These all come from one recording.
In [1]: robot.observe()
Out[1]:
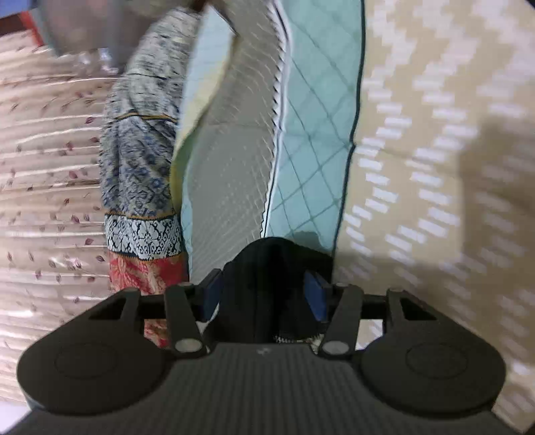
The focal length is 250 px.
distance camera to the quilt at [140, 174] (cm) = 49
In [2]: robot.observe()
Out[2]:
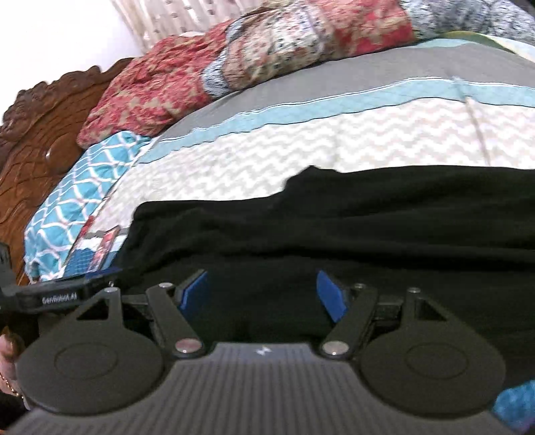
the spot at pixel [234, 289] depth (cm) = 23
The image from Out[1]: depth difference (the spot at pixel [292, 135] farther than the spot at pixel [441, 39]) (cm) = 10
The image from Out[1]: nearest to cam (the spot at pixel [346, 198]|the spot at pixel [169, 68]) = spot at pixel [346, 198]
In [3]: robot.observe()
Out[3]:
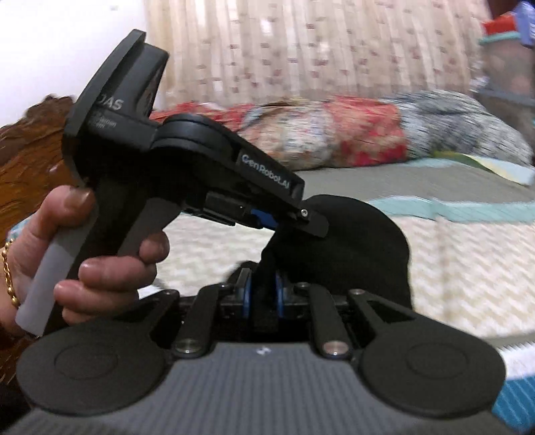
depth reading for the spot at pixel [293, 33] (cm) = 110
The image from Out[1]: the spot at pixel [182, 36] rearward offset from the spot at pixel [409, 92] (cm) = 27
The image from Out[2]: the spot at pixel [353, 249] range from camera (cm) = 19
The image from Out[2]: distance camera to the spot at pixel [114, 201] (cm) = 61
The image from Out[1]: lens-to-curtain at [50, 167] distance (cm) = 81
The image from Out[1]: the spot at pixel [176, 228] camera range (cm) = 54
